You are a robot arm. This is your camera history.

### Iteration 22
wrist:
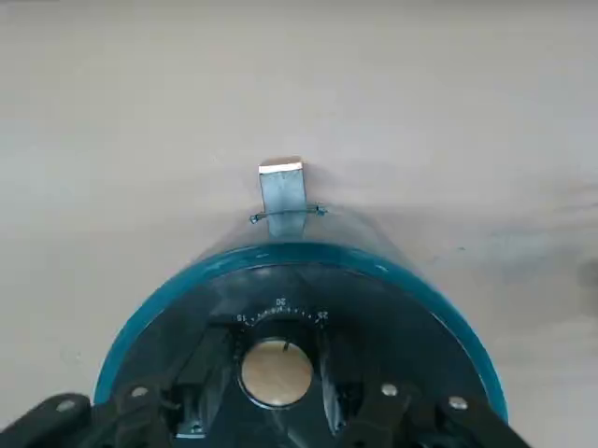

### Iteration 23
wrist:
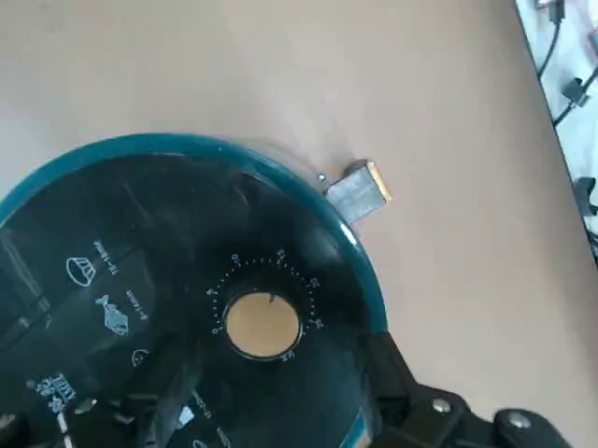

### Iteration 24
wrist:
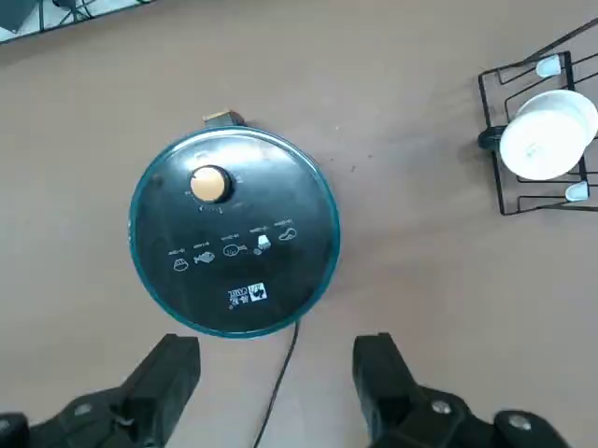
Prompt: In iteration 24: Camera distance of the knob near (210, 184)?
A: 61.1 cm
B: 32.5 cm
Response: B

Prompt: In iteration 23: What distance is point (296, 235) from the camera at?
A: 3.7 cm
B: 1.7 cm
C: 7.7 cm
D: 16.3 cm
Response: D

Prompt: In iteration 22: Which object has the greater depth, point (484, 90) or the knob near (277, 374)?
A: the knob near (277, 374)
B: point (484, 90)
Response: B

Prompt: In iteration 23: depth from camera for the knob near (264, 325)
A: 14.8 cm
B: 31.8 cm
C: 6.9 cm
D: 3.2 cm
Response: A

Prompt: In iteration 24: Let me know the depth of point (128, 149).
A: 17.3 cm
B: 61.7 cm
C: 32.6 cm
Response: B

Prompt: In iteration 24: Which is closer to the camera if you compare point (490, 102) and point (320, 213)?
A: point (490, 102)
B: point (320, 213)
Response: B

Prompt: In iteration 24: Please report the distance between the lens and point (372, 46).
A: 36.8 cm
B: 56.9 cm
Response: B

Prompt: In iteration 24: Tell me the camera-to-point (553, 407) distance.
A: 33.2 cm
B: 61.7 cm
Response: B

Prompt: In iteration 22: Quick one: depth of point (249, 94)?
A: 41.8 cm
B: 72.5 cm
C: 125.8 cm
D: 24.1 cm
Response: A

